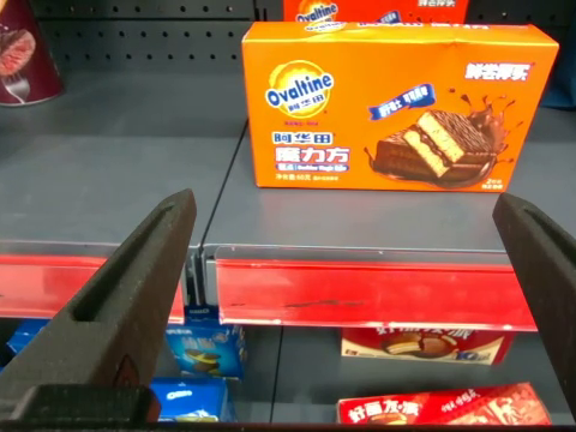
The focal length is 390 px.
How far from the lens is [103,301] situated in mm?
82

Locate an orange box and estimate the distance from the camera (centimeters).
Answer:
(400, 102), 23.2 centimeters

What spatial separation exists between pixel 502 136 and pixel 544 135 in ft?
0.400

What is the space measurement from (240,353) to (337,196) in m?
0.399

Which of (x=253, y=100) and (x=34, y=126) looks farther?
(x=34, y=126)

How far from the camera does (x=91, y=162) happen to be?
1.069 ft

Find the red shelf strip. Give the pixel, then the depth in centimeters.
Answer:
(371, 294), 23.8 centimeters

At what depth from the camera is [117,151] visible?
33.7cm

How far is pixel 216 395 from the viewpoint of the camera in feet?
1.581

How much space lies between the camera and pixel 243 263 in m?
0.242

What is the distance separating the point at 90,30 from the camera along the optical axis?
469 millimetres

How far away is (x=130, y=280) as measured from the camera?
87 mm

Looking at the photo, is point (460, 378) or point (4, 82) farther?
point (460, 378)

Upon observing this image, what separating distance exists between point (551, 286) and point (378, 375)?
564 millimetres

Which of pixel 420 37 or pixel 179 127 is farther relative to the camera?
pixel 179 127

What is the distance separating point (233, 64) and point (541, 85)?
352 millimetres

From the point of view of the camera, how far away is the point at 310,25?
24.0 centimetres

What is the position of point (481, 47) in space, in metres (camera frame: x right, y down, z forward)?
(0.108, -0.094, 0.208)

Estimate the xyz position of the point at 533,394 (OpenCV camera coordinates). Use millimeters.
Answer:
(301, 219, 454)
